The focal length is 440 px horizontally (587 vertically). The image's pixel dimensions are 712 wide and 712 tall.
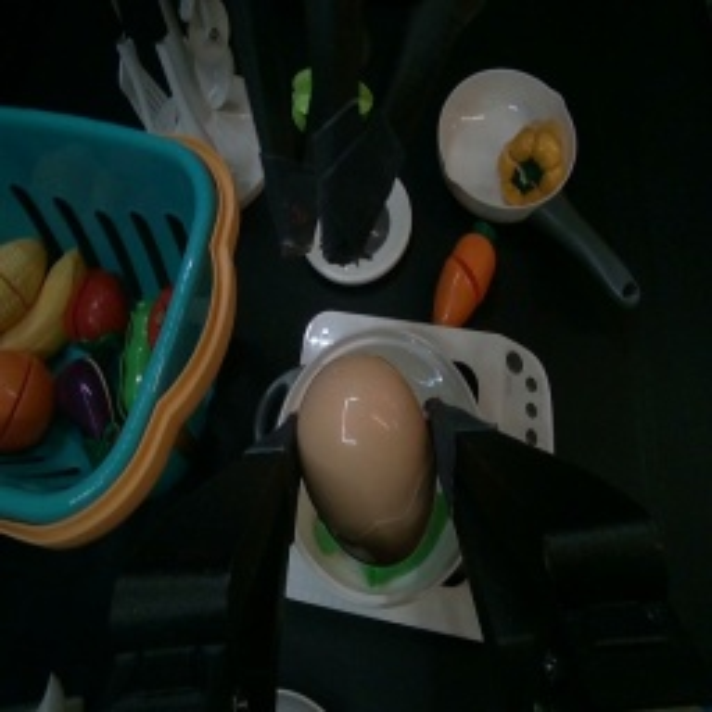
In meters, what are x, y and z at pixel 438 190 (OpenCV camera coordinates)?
(0.076, -0.119, 0.407)

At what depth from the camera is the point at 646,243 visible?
0.376 meters

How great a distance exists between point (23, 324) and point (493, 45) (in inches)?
19.05

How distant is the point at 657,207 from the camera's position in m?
0.386

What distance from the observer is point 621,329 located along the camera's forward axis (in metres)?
0.354

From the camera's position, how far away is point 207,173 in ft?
0.851

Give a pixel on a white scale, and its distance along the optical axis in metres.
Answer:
(515, 415), 0.305 metres

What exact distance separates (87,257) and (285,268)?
0.164 metres

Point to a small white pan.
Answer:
(515, 140)

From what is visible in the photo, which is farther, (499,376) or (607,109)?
(607,109)

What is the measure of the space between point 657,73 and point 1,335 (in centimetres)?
62.3

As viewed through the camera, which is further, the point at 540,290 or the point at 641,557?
the point at 540,290

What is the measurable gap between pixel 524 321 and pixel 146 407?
28.8 cm

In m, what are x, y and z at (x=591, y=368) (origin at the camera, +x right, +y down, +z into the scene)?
(0.187, 0.005, 0.346)

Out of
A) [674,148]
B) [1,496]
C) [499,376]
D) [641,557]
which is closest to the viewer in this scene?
[641,557]

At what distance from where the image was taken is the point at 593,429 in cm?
33.2

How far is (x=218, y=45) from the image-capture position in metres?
0.391

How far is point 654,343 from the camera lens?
1.144 ft

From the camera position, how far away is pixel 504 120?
1.390 feet
